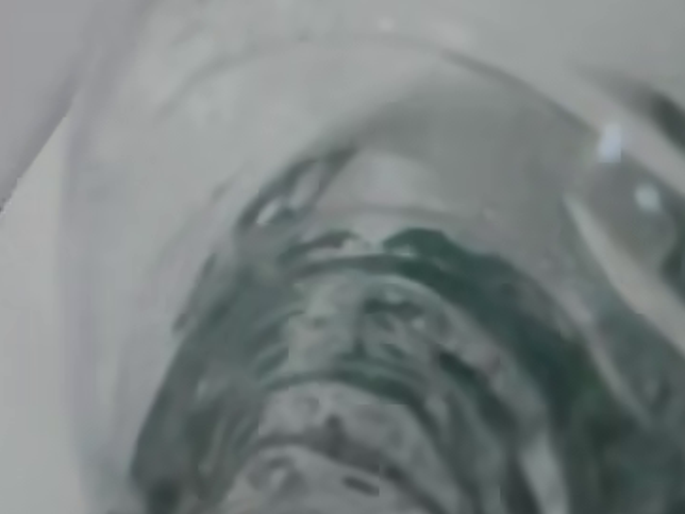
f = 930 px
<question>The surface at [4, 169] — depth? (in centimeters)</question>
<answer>~39.6 cm</answer>
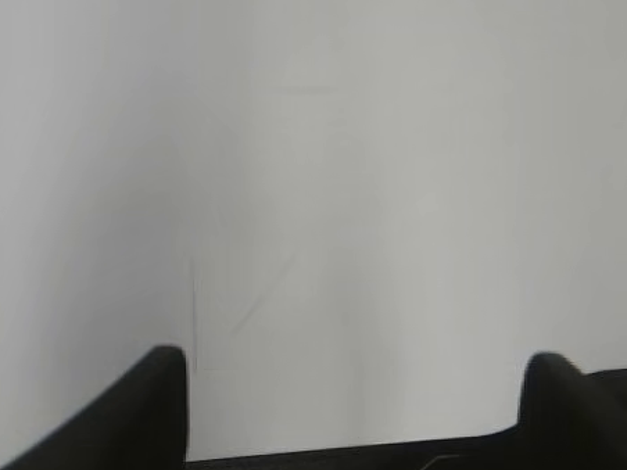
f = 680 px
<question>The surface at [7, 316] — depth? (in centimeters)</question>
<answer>~32.9 cm</answer>
